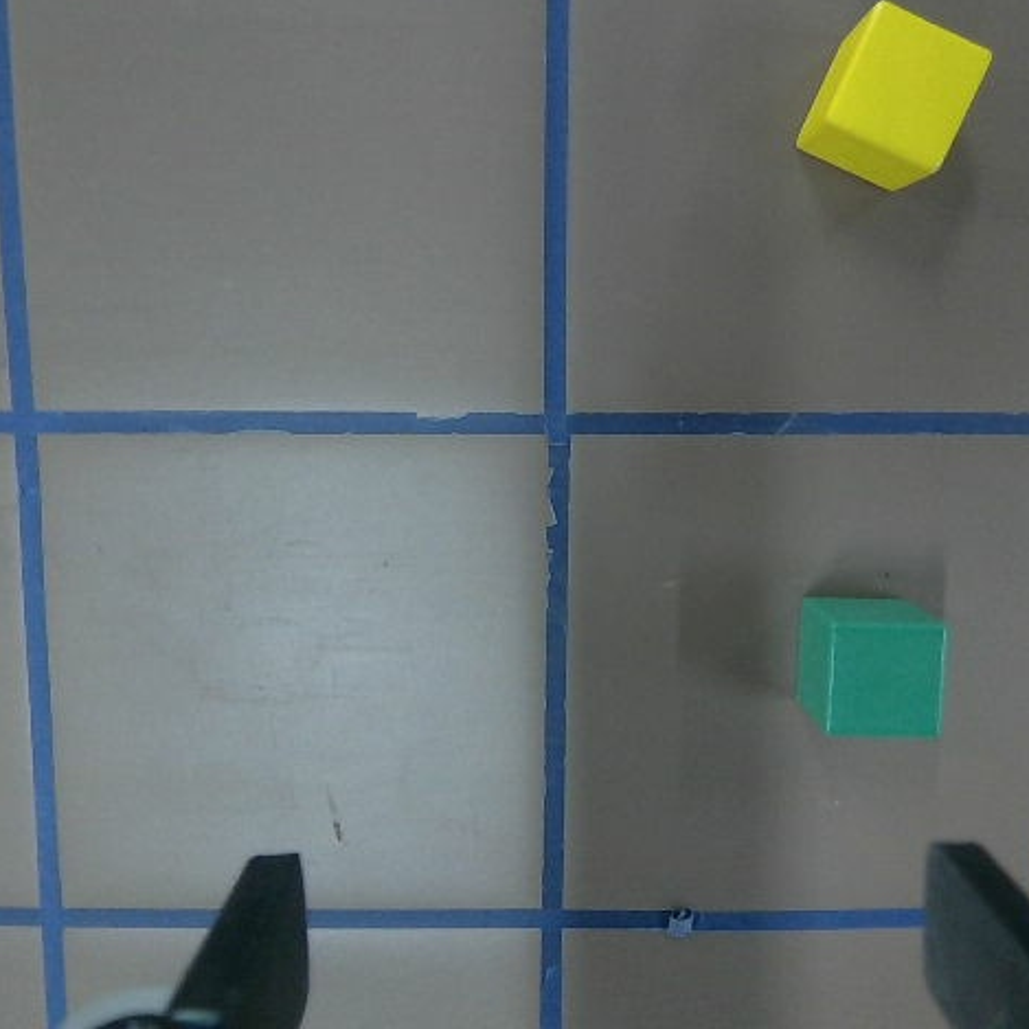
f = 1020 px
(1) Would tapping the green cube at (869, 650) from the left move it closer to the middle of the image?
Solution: no
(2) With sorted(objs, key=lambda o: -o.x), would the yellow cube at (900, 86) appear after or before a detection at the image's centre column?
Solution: before
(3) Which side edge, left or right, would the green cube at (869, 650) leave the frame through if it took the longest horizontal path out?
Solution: left
